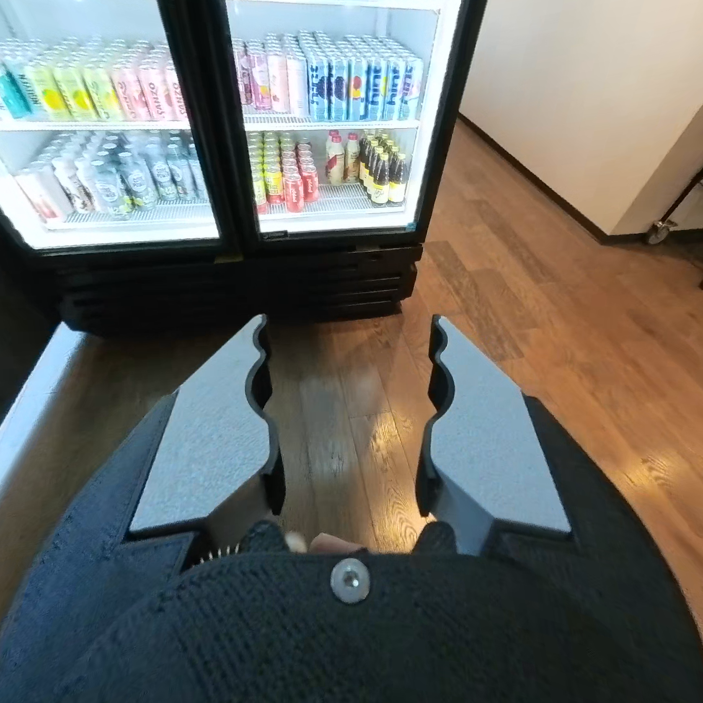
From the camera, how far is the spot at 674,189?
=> The camera is 1872 millimetres from the spot at 674,189.
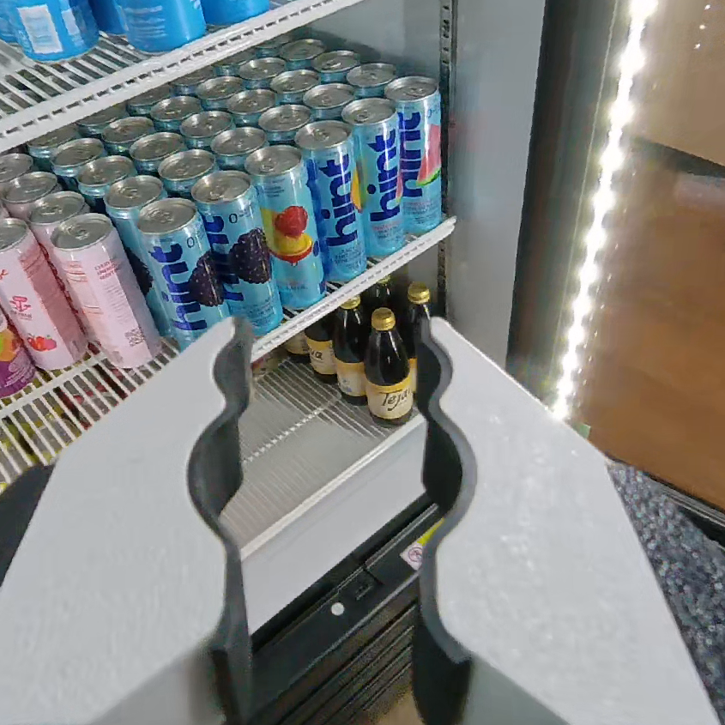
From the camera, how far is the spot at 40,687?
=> The camera is 64 millimetres from the spot at 40,687.
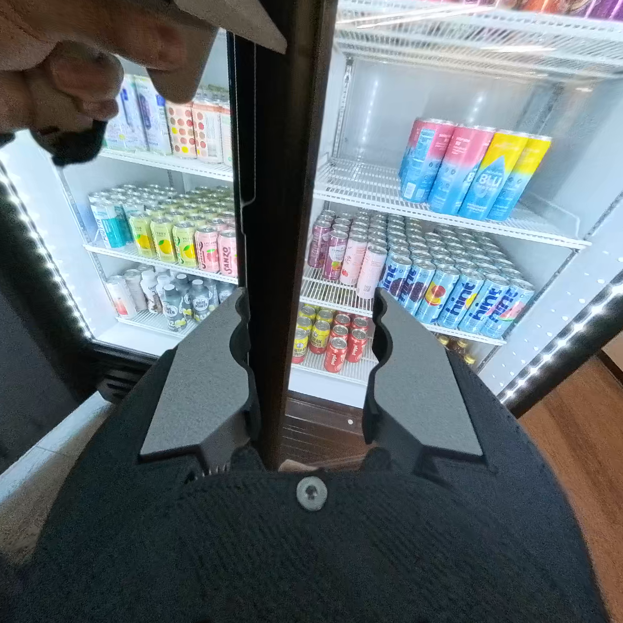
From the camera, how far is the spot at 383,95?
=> The camera is 868 millimetres from the spot at 383,95.
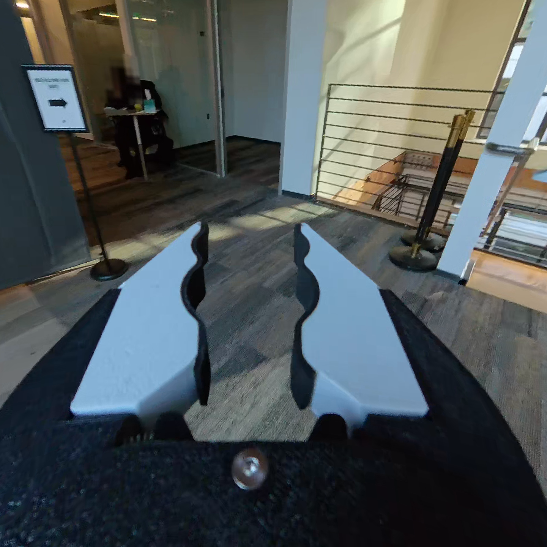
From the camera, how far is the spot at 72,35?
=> The camera is 4354 millimetres from the spot at 72,35.
